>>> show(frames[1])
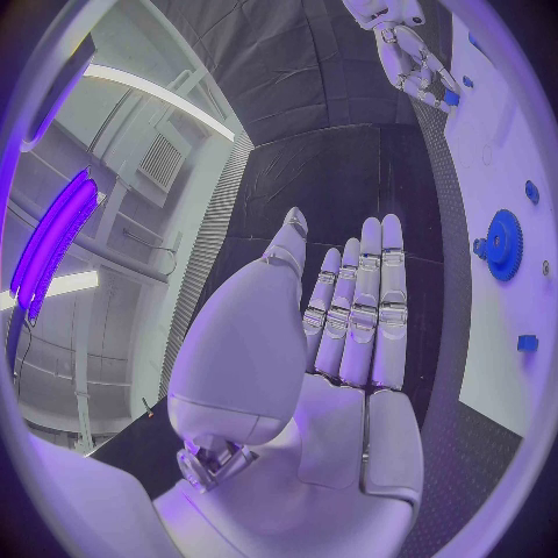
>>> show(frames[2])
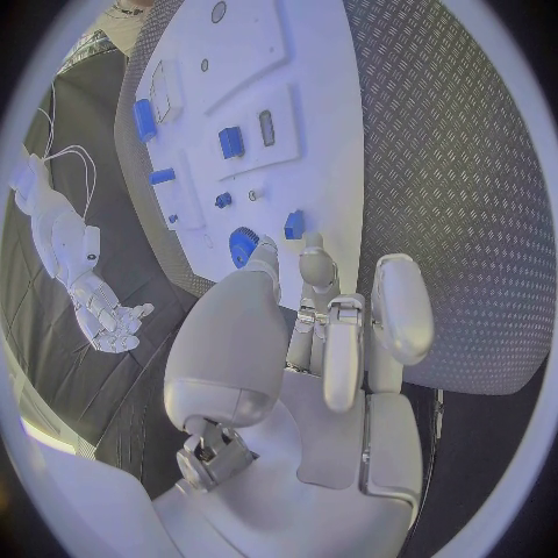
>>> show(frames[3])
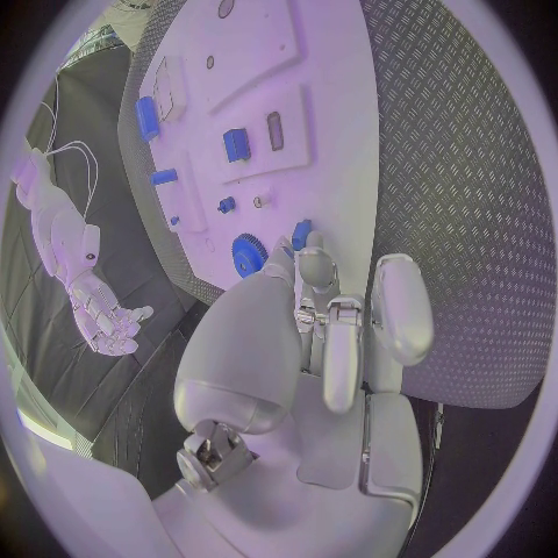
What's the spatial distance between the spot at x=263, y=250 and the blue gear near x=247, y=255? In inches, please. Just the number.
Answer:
0.8
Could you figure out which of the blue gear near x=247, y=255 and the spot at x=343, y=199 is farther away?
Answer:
blue gear near x=247, y=255
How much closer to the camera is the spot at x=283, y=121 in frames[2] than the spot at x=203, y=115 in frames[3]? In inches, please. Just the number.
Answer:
1.1
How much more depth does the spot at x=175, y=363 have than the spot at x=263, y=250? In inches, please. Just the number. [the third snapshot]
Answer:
25.7
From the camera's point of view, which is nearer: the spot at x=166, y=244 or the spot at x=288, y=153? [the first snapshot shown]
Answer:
spot at x=288, y=153
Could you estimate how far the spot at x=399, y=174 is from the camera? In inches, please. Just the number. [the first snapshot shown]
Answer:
26.9
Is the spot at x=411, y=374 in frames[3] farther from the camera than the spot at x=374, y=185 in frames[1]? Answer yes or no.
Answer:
no
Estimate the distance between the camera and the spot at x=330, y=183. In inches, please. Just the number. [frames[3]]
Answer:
4.4
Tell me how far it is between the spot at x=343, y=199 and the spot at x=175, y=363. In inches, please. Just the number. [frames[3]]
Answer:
45.1
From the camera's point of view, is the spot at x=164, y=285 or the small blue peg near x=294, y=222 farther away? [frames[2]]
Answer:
spot at x=164, y=285
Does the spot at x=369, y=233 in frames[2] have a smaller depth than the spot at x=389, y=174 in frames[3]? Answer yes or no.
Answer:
no
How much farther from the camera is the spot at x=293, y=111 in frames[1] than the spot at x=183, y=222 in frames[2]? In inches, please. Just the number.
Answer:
27.5
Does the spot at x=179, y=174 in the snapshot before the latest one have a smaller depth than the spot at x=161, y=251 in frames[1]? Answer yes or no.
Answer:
yes
